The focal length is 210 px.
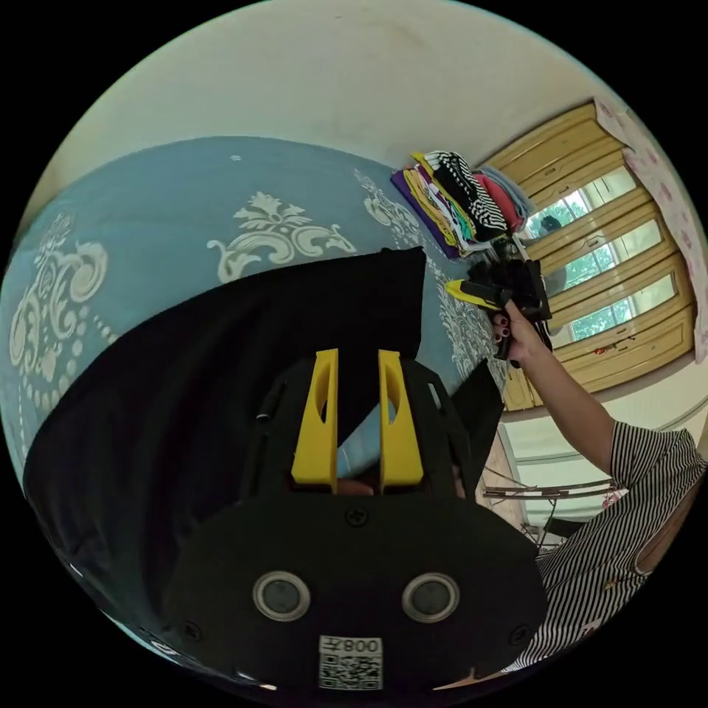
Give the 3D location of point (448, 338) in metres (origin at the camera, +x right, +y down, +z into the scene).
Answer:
(0.179, -0.042, 0.384)

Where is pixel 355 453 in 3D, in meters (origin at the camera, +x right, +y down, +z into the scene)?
(-0.002, 0.101, 0.212)

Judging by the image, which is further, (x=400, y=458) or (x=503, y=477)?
(x=503, y=477)

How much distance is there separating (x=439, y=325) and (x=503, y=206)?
0.739 metres

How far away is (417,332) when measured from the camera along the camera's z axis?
0.329 metres

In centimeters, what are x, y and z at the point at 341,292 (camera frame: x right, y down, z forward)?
(-2.0, -8.8, 26.3)

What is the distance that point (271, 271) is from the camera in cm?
21.5

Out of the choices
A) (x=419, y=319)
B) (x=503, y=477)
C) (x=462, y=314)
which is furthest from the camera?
(x=503, y=477)

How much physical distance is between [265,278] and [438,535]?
0.819 feet

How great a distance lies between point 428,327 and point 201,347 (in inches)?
13.34

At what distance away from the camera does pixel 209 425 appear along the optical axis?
144 mm

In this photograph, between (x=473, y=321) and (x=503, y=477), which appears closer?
(x=473, y=321)

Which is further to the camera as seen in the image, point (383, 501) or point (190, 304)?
point (190, 304)

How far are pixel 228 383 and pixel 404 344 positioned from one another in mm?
234

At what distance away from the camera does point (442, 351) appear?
1.179ft

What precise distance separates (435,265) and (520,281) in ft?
0.987

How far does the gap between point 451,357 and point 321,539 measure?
38.6 centimetres

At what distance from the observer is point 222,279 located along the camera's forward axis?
182mm

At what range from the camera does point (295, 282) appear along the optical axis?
22.9 cm

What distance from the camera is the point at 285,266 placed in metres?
0.230

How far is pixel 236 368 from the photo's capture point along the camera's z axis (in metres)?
0.170

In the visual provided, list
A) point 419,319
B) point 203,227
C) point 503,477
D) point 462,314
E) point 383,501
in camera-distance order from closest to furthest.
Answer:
point 383,501
point 203,227
point 419,319
point 462,314
point 503,477

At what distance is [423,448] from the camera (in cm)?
7.0
